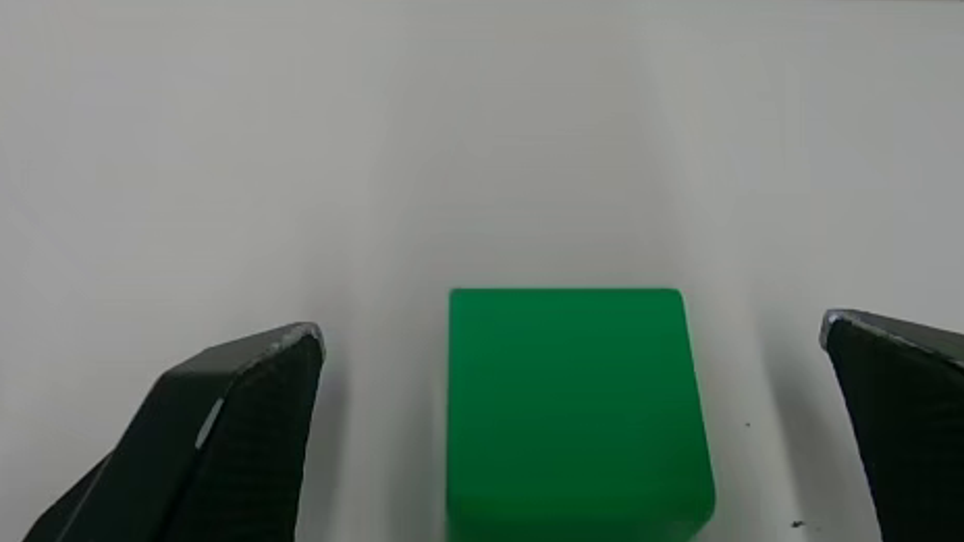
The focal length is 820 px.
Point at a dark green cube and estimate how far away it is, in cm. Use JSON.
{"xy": [574, 428], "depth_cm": 8.6}
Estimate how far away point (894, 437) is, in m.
0.09
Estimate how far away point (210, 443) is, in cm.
6.7
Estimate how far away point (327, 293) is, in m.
0.13
